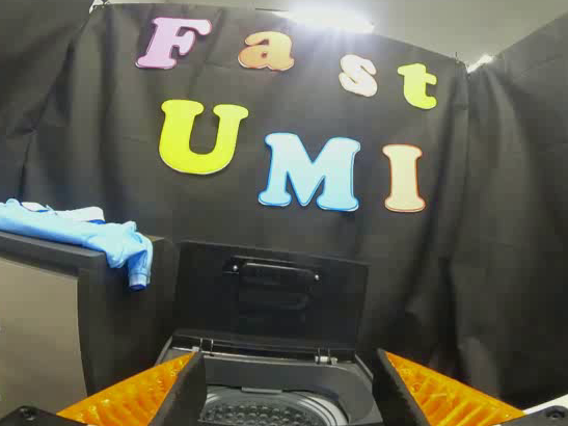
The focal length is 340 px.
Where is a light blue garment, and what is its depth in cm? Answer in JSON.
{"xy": [51, 223], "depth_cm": 35.4}
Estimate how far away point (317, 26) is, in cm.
128.9
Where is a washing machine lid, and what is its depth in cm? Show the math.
Pixel: (259, 296)
Edges: (175, 289), (362, 309)
Size in the image = √((362 − 175)² + (309 − 289)²) = 188 px
True size ≈ 36.5 cm
Depth = focal length × true size ÷ size in the image = 340 × 36.5 ÷ 188 = 66.0 cm
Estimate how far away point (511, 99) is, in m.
1.044
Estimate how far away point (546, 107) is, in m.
0.875
